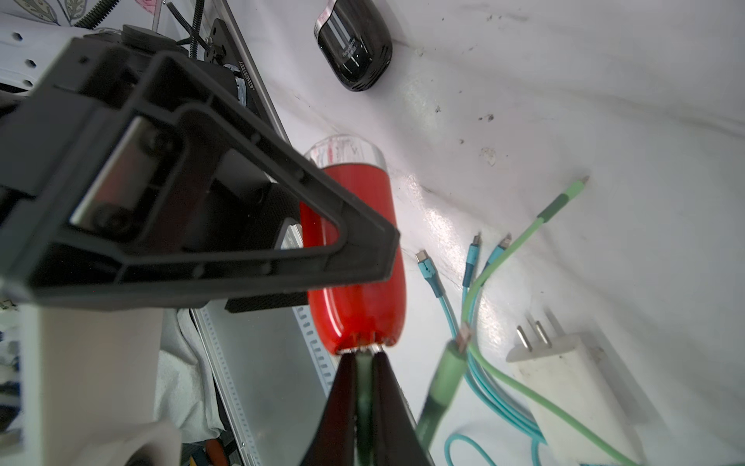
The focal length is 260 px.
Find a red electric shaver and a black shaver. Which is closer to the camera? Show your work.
Red electric shaver: pixel (355, 291), depth ≈ 7.4 cm
Black shaver: pixel (353, 53), depth ≈ 20.6 cm
Depths: 7.4 < 20.6
Answer: red electric shaver
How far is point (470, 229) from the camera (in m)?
0.202
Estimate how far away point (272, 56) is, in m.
0.308
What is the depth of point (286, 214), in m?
0.141
